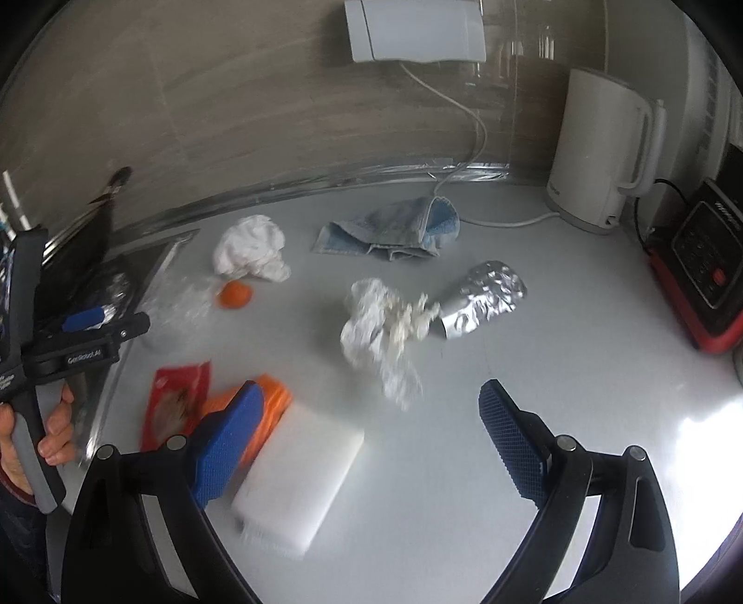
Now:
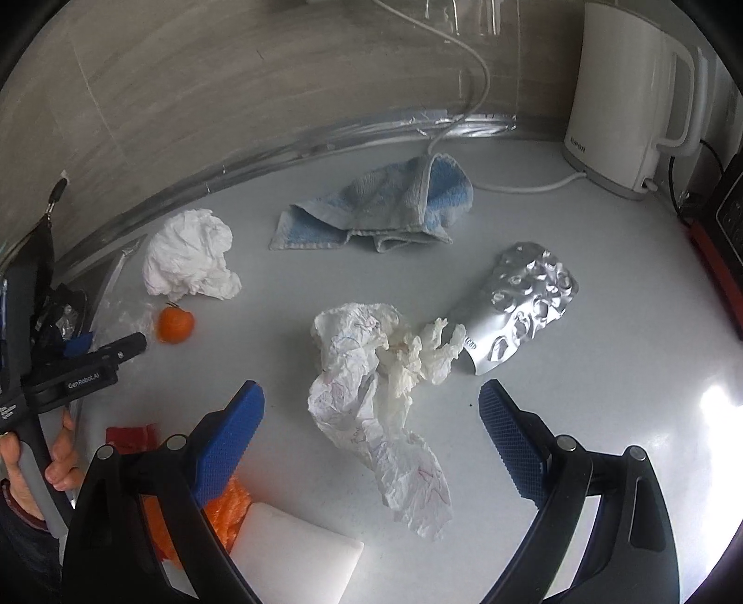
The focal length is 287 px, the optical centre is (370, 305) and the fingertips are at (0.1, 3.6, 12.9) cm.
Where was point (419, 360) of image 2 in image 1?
[409, 317]
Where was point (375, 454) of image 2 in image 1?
[379, 367]
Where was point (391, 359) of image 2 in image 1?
[392, 321]
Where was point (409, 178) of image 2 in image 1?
[416, 211]
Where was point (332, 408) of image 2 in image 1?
[354, 342]
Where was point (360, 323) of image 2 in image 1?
[377, 290]
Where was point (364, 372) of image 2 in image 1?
[376, 323]
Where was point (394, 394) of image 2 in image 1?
[393, 341]
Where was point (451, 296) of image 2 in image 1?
[436, 290]
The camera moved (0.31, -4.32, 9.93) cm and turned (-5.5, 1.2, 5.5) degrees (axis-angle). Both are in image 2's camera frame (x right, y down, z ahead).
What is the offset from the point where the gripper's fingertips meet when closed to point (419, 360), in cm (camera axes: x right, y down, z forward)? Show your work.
Match in image 1: (409, 317)
Lens distortion: small
Corrected for the turn = (409, 317) rotated by (5.5, -1.2, -5.5) degrees = (403, 286)
Parallax in y = 286 - 360 = -74 px
Pixels from centre = 286 - 305 = -19 px
Depth = (focal length · move down - pixels from centre · move ahead) / parallax = (287 · (-4.32) - (-19) · 9.93) / (-74) = (-1239.84 - (-188.67)) / (-74) = -1051.17 / (-74) = 14.2 cm
Right of the camera = (x - centre x) · depth / focal length = (419 - 370) · 14.2 / 287 = 2.4 cm
Down from the camera = (y - centre y) · depth / focal length = (360 - 305) · 14.2 / 287 = 2.7 cm
Offset = (right, down, depth) - fingertips = (2.4, 2.7, 14.2) - (0.1, 3.6, 12.9) = (2.3, -0.9, 1.3) cm
Between the fingers? maybe
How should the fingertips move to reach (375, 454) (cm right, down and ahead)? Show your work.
Match in image 1: (379, 367)
Lens distortion: too large to triangulate
Depth by eye ≈ 12.0 cm
Right of the camera ≈ 0.2 cm
Down from the camera ≈ 6.9 cm
Offset = (right, down, depth) - fingertips = (0.2, 6.9, 12.0) - (0.1, 3.6, 12.9) = (0.1, 3.3, -0.9) cm
Between the fingers? no
